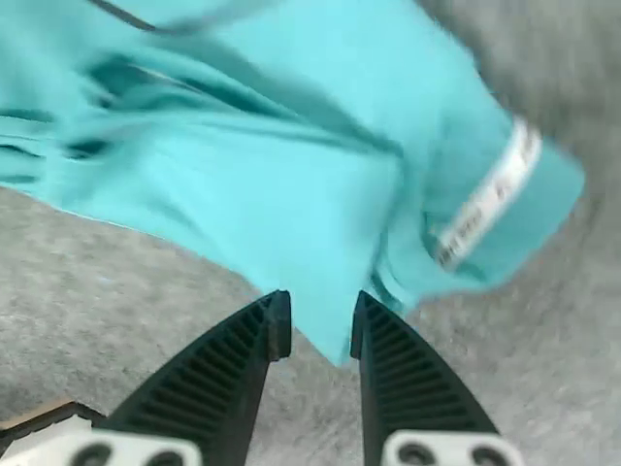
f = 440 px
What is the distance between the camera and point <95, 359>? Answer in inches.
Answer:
8.7 inches
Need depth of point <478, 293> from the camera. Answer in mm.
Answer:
200 millimeters
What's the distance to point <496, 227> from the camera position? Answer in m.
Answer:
0.153 meters
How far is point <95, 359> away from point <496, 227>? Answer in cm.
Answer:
19.6 centimeters
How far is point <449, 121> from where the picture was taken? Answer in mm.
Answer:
150 millimeters
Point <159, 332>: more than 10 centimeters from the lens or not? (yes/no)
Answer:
yes
